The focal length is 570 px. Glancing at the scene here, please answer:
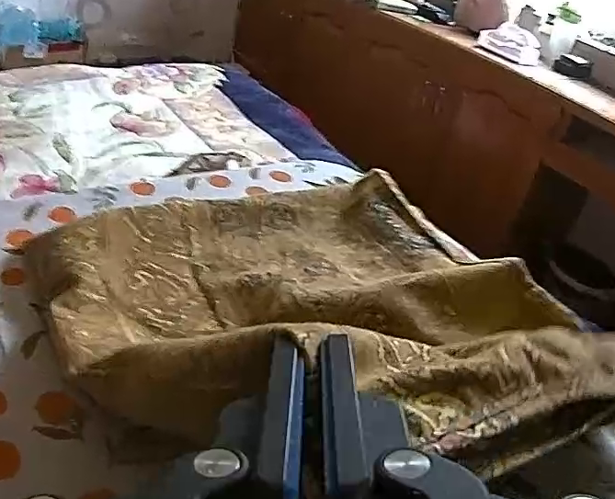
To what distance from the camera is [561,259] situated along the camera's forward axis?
5.056 feet

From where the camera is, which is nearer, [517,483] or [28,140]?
[517,483]

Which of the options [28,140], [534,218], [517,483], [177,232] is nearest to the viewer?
[517,483]

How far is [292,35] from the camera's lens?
76.10 inches

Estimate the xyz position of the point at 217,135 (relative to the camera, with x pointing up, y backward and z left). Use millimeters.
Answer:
(234, -1149, 186)

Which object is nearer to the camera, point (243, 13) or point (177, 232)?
point (177, 232)

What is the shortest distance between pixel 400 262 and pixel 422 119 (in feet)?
4.26

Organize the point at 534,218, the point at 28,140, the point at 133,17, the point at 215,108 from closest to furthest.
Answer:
the point at 28,140 < the point at 215,108 < the point at 534,218 < the point at 133,17

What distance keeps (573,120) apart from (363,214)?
1064 millimetres

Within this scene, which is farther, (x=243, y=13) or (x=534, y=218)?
(x=243, y=13)

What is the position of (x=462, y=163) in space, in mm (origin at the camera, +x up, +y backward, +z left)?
(234, -1508, -426)

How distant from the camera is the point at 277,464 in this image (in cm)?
7.8

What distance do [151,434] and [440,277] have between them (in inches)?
7.37

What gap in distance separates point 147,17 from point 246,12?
0.40 metres

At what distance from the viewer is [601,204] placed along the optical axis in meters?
1.43

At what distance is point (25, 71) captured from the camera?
122.6 centimetres

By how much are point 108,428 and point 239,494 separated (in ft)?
0.65

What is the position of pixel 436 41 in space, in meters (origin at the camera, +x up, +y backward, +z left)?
(0.574, -1.481, -0.359)

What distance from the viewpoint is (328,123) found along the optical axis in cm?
188.1

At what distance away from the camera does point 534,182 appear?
1.36 m

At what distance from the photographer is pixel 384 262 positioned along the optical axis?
37.3 cm

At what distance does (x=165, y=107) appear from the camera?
1.22 m

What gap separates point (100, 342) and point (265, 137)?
3.189 ft
